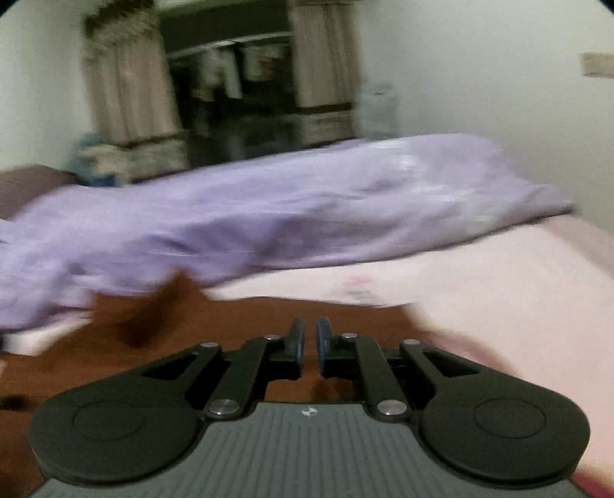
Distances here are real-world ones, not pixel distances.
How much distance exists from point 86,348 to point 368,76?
268.4 centimetres

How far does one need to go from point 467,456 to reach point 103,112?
9.493ft

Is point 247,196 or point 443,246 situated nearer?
point 443,246

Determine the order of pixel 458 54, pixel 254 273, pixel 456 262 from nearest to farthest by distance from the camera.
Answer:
pixel 456 262 < pixel 254 273 < pixel 458 54

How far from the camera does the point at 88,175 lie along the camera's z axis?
1.772 meters

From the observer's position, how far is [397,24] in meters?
1.491

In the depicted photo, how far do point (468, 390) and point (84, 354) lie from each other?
1.193ft

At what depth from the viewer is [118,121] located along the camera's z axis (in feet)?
5.841

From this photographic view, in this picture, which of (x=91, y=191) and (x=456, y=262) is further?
(x=91, y=191)

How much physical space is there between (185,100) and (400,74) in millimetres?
2093

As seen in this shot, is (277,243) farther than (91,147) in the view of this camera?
No

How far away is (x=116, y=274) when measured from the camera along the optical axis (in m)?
0.395

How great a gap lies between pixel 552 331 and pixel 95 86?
305.6cm

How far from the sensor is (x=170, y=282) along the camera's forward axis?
0.978 ft

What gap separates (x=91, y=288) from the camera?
0.377 meters

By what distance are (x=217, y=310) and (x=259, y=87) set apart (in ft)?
10.073

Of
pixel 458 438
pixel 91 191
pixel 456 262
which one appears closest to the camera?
pixel 458 438

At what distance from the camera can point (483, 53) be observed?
0.963 metres

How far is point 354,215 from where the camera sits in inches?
16.15

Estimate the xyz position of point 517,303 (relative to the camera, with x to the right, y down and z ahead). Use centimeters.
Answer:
(22.6, 5.0, 25.3)

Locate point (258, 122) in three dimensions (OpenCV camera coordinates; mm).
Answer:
(-600, -1530, 2949)

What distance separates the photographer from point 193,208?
21.05 inches

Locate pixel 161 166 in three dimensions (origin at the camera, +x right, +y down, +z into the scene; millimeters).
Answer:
(-1189, -726, 1980)
